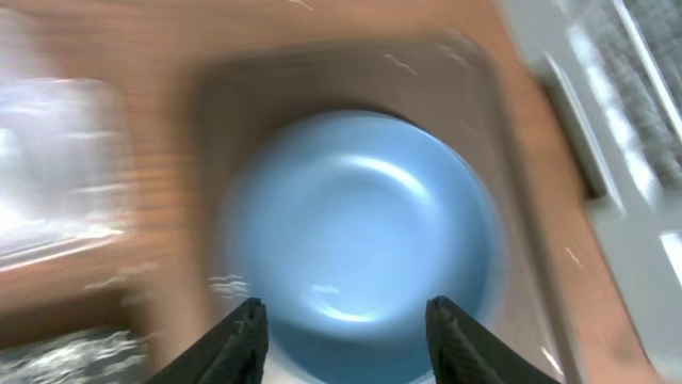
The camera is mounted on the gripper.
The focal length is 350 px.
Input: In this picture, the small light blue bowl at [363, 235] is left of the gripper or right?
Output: Right.
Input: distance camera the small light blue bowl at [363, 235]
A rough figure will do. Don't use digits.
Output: Thirty centimetres.
